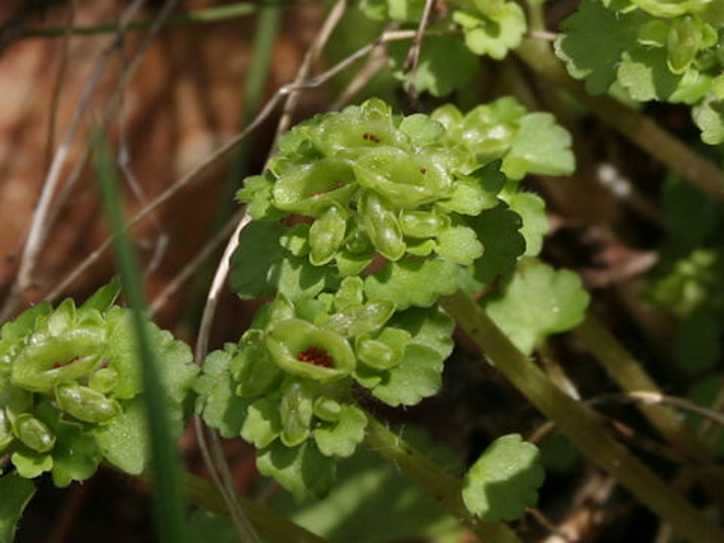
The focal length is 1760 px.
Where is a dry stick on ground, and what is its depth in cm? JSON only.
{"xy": [228, 151], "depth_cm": 18.8}
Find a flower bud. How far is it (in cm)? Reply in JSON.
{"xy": [382, 227], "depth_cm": 14.8}
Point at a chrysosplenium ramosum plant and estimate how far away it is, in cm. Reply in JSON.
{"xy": [371, 276], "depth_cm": 15.1}
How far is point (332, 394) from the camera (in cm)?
14.8
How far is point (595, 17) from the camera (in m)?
0.165
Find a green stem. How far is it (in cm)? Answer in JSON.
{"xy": [637, 382], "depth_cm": 19.0}
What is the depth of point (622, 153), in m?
0.232
